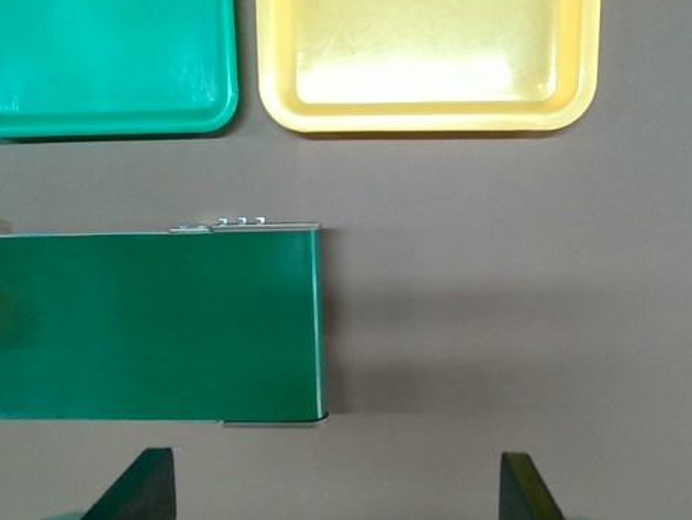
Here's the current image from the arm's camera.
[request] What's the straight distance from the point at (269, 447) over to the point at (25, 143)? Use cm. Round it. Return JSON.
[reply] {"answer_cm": 35}
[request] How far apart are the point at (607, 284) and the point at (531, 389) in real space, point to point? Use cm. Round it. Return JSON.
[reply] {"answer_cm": 11}
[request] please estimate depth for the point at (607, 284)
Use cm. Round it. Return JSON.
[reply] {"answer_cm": 47}
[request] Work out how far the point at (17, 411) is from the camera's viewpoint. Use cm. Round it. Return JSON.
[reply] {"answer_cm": 46}
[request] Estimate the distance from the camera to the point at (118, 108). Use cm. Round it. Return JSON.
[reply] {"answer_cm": 49}
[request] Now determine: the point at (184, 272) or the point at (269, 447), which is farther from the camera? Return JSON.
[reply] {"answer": "point at (269, 447)"}
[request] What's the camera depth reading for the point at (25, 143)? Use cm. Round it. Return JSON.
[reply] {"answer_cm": 51}
